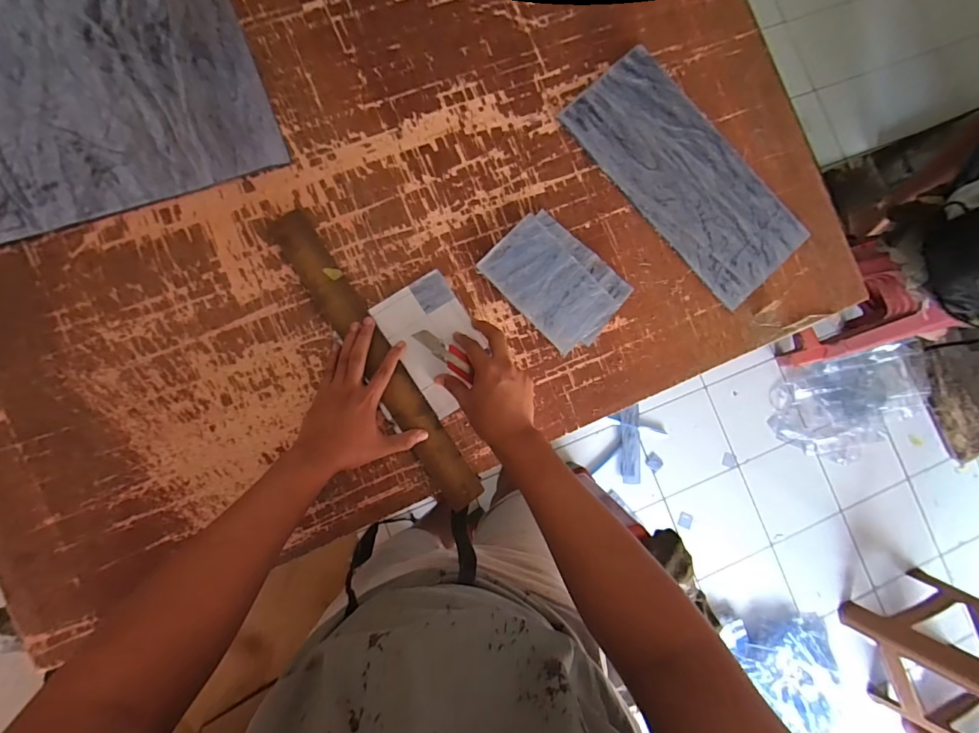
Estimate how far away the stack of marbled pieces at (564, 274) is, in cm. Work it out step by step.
Edges: (505, 234), (602, 331)
Real size ≈ 18.7 cm
Size in pixels = √((602 − 505)² + (331 − 234)²) = 137 px
Focal length ≈ 430 px
Distance = focal length × real size ÷ size in pixels = 430 × 18.7 ÷ 137 = 58.7 cm
